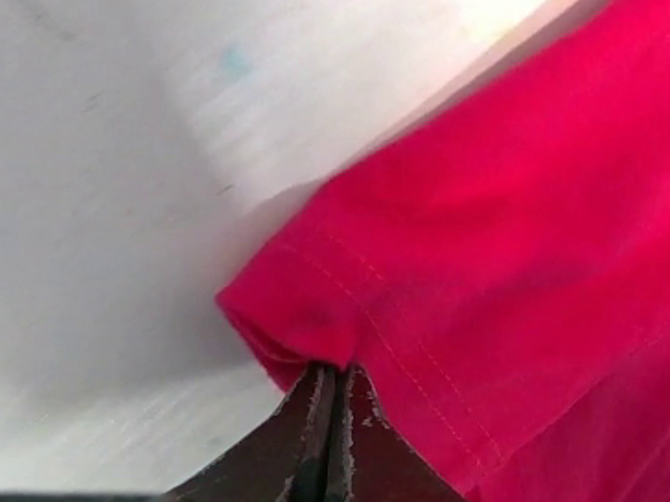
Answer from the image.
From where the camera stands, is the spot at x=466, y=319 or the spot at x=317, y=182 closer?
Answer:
spot at x=317, y=182
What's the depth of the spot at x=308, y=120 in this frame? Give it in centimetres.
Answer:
13.4
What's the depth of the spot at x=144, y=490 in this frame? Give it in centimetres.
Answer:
15.6
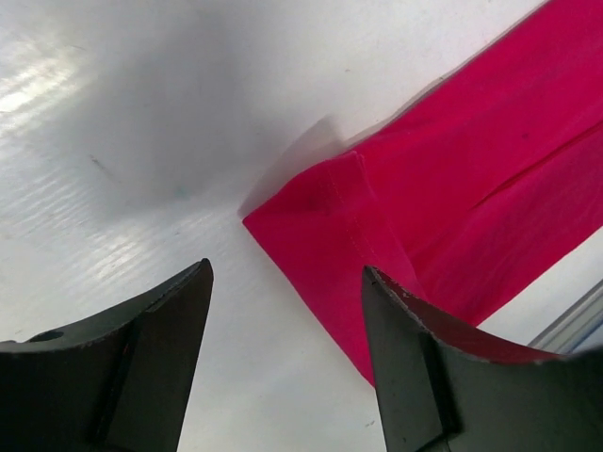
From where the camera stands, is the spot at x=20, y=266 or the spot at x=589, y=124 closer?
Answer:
spot at x=20, y=266
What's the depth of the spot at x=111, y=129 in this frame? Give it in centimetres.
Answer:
15.5
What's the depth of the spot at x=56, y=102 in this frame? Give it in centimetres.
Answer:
14.4
